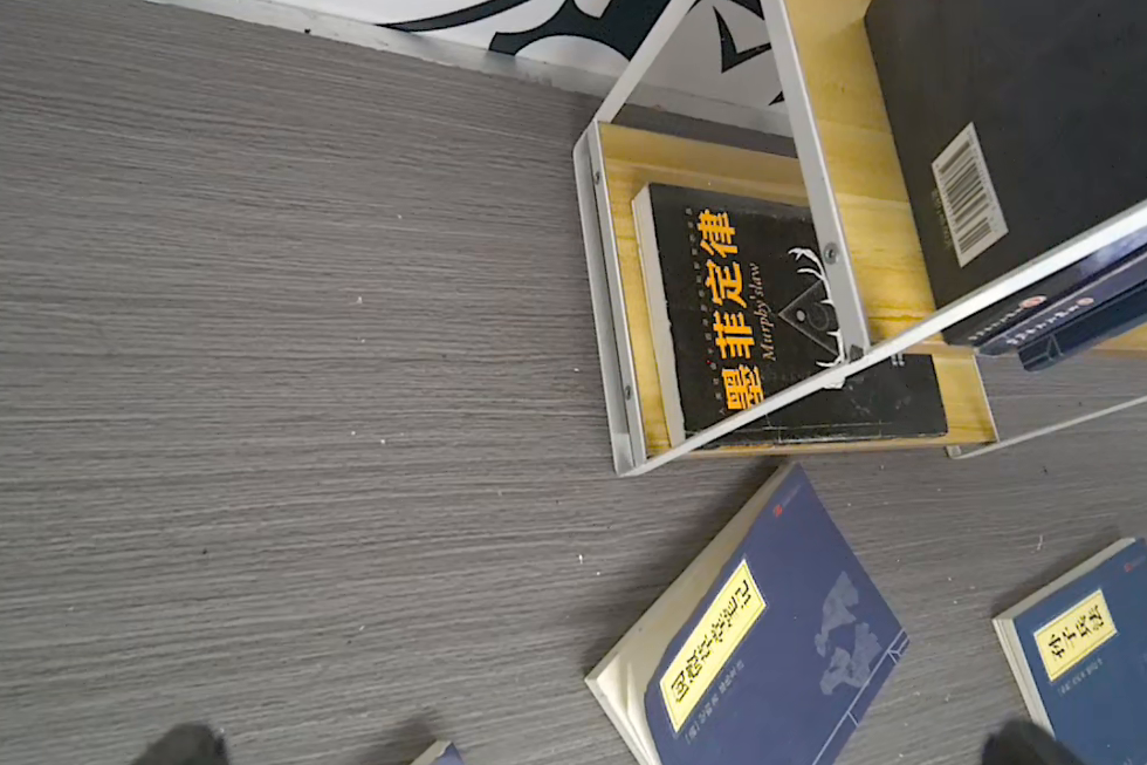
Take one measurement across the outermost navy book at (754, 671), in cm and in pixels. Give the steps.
True size: about 14.0 cm
Opposite edges: (666, 589), (841, 752)
Size in the image = sqrt((841 - 666)^2 + (752 - 589)^2) = 239 px
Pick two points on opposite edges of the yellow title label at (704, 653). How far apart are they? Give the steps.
True size: about 8.6 cm
Opposite edges: (666, 708), (754, 583)
Size in the image = sqrt((754 - 666)^2 + (708 - 583)^2) = 153 px
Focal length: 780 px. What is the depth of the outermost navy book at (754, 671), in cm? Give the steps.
Depth = focal length * true size / size in the image = 780 * 14.0 / 239 = 45.7 cm
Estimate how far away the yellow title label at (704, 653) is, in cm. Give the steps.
Depth = focal length * true size / size in the image = 780 * 8.6 / 153 = 43.8 cm
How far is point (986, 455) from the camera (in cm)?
60.4
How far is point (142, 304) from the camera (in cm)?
37.2
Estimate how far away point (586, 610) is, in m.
0.420
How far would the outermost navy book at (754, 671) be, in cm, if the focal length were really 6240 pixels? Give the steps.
Depth = focal length * true size / size in the image = 6240 * 14.0 / 239 = 365.5 cm
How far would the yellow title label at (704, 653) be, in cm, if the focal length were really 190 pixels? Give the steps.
Depth = focal length * true size / size in the image = 190 * 8.6 / 153 = 10.7 cm
